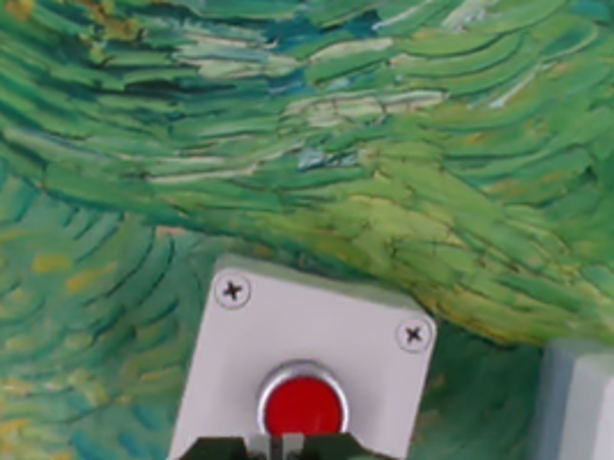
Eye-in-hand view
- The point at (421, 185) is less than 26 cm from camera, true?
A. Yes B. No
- B.
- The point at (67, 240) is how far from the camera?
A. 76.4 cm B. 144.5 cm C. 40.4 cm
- C.
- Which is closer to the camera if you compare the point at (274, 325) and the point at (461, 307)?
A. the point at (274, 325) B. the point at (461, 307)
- A.
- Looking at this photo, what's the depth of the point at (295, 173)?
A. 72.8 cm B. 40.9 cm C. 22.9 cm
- B.
